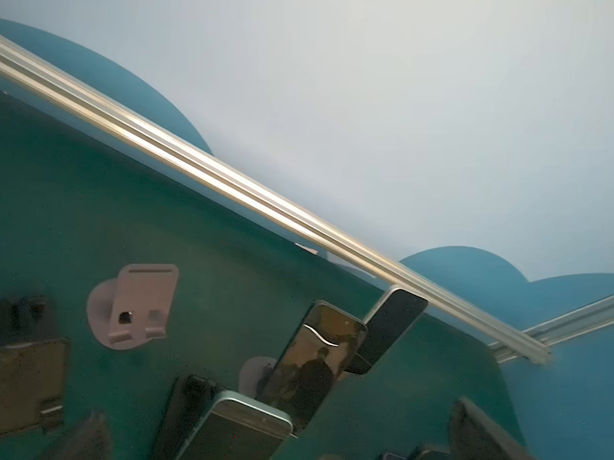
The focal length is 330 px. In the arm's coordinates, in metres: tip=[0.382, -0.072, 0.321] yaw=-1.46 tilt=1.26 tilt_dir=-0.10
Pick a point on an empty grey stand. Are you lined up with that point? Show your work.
Empty grey stand: at (137, 304)
Where the gripper would land if lowered straight down: below the image
Offset right in the image ≈ -0.008 m
Offset up in the image ≈ 0.149 m
Image right, in the arm's axes = (cos(yaw), sin(yaw)) = (cos(-1.46), sin(-1.46)) = (0.111, -0.994)
Image up, in the arm's axes = (-sin(yaw), cos(yaw)) = (0.994, 0.111)
Move = offset right * image right + offset up * image up = -0.008 * (0.111, -0.994) + 0.149 * (0.994, 0.111) = (0.147, 0.024) m
Goal = tip + move = (0.382, -0.072) + (0.147, 0.024) = (0.529, -0.048) m
Distance to move = sqrt(0.147^2 + 0.024^2) = 0.149 m
Lined up (within 0.02 m)? 0.149 >= 0.02, so no
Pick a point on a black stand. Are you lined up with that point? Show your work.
Black stand: at (9, 377)
Where the gripper would land if lowered straight down: below the image
Offset right in the image ≈ -0.082 m
Offset up in the image ≈ 0.067 m
Image right, in the arm's axes = (cos(yaw), sin(yaw)) = (cos(-1.46), sin(-1.46)) = (0.111, -0.994)
Image up, in the arm's axes = (-sin(yaw), cos(yaw)) = (0.994, 0.111)
Move = offset right * image right + offset up * image up = -0.082 * (0.111, -0.994) + 0.067 * (0.994, 0.111) = (0.057, 0.089) m
Goal = tip + move = (0.382, -0.072) + (0.057, 0.089) = (0.439, 0.017) m
Distance to move = sqrt(0.057^2 + 0.089^2) = 0.106 m
Lined up (within 0.02 m)? 0.106 >= 0.02, so no
